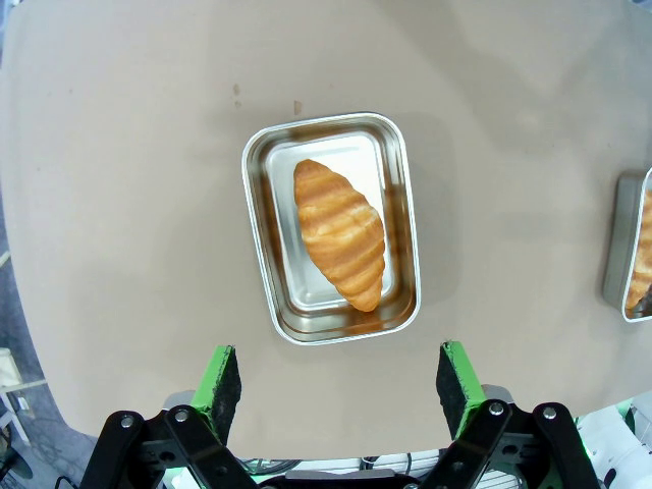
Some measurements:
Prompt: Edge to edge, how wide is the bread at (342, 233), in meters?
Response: 0.067 m.

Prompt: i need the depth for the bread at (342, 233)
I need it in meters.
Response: 0.297 m.

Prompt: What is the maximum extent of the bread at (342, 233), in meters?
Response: 0.118 m.

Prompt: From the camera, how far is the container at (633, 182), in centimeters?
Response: 29.7 cm.

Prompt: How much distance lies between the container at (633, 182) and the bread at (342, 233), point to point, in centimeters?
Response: 32.6 cm.

